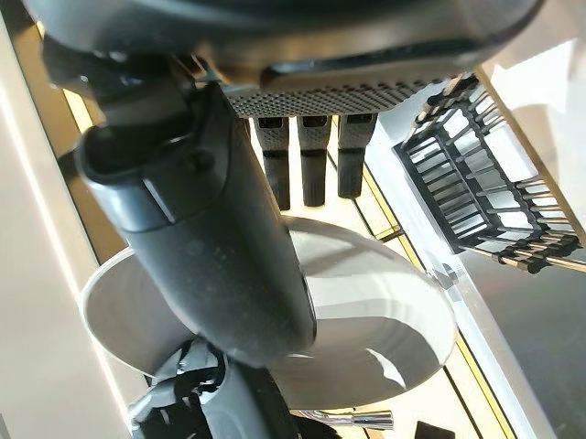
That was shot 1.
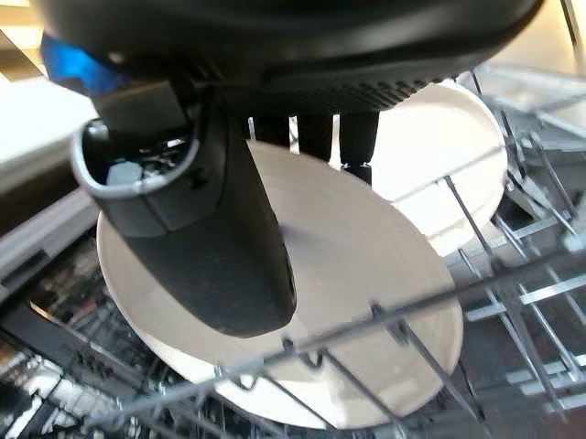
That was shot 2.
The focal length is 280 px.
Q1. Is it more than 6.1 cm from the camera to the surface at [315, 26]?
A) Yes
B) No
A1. B

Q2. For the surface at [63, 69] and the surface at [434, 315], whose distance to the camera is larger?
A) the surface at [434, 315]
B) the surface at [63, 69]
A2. A

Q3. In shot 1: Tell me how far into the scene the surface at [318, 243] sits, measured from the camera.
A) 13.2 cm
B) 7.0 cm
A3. A

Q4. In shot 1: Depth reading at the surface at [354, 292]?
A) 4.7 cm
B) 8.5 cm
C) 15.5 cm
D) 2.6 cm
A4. C

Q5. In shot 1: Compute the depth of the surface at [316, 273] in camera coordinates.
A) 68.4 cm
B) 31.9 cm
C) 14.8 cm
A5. C

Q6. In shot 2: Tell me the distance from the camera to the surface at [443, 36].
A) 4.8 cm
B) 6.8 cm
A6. A

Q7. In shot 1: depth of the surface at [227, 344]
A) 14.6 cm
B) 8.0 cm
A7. B

